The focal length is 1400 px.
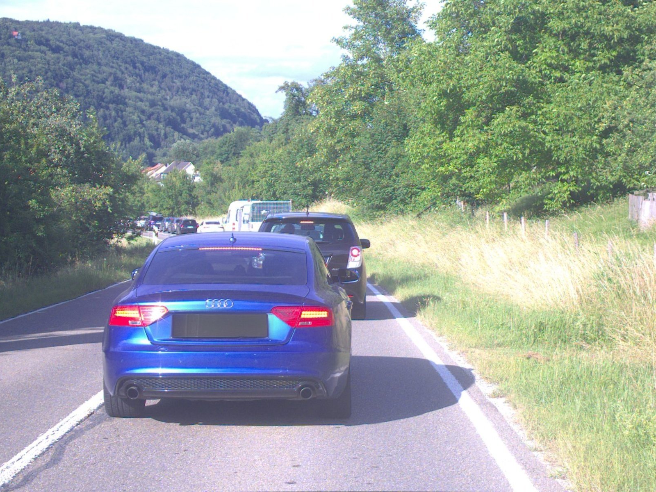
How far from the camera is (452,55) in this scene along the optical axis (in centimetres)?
4624

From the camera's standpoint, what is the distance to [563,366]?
13.3 meters

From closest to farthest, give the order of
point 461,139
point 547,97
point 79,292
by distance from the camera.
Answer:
1. point 79,292
2. point 547,97
3. point 461,139

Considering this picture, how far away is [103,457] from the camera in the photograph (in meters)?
8.84

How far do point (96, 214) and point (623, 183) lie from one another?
16868 millimetres

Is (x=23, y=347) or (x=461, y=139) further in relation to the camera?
(x=461, y=139)

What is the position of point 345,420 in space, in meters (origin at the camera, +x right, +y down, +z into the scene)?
(0.12, 1.24, 10.07)

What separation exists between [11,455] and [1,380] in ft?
13.5

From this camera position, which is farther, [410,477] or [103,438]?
[103,438]

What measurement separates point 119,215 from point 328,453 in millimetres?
38872

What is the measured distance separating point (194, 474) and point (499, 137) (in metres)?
36.6

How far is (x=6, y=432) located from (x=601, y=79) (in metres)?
38.5

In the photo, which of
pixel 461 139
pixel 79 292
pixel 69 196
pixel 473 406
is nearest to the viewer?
pixel 473 406

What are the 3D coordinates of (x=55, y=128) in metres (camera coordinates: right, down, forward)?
(-8.63, -3.68, 44.61)

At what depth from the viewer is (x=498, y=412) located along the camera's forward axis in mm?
11199

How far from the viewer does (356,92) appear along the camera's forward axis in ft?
257

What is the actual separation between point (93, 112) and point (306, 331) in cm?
3801

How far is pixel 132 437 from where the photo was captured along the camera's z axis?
9.67m

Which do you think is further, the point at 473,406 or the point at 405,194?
the point at 405,194

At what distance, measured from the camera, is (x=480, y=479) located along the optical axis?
8.29m

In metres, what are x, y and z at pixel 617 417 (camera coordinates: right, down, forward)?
(1.96, 1.15, 9.47)

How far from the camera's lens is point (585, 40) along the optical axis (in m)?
50.8

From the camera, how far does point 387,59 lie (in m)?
79.9
